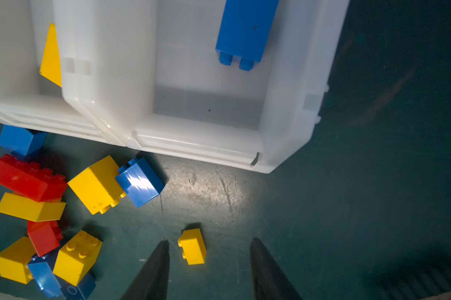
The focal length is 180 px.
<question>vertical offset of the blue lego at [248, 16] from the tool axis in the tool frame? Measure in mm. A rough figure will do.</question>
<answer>up by 106</answer>
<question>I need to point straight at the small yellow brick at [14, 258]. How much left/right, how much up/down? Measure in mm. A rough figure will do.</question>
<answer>left by 233, down by 126</answer>
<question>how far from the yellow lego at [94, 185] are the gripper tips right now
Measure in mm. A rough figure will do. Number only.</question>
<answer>132</answer>
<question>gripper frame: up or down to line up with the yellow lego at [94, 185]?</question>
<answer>down</answer>
